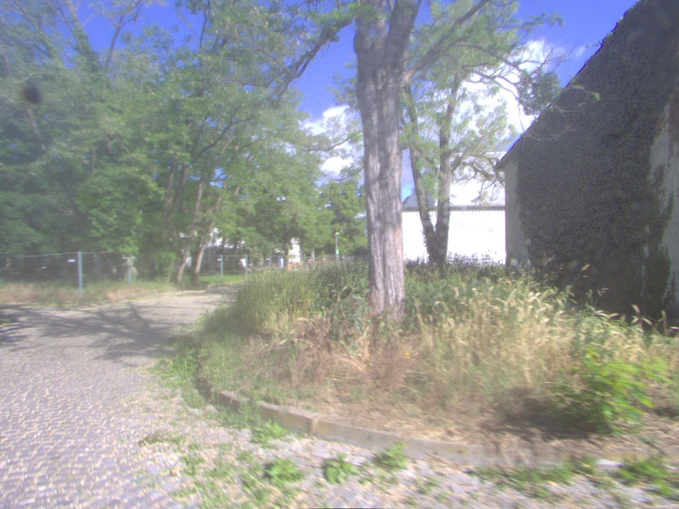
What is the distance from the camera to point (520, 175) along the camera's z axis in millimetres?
12769

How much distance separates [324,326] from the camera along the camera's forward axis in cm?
501

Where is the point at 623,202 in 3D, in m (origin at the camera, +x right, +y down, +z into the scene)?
(5.28, -0.93, 7.68)

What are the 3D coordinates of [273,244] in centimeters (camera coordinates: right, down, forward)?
(-589, -90, 3719)

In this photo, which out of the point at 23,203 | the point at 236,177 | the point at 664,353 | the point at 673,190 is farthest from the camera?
the point at 23,203

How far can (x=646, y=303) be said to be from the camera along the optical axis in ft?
23.7

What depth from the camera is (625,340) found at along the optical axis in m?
4.57

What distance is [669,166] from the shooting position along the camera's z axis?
21.8 ft

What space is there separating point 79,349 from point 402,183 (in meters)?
6.53

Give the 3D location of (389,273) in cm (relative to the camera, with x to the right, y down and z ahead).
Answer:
(63, 23, 519)

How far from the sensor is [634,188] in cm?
737

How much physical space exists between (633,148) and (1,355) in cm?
1128

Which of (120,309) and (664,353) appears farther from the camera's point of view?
(120,309)

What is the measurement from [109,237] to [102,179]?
275 centimetres

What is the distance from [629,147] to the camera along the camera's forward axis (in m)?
7.12

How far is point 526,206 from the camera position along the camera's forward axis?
498 inches

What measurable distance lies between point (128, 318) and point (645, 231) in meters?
12.3

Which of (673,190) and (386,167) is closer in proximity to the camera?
(386,167)

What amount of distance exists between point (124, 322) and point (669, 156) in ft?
39.8

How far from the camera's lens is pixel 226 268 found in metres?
36.7

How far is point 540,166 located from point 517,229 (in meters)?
3.15

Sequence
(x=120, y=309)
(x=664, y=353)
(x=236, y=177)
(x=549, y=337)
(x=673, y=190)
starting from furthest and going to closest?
(x=236, y=177) > (x=120, y=309) > (x=673, y=190) > (x=664, y=353) > (x=549, y=337)

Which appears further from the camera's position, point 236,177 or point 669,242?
point 236,177
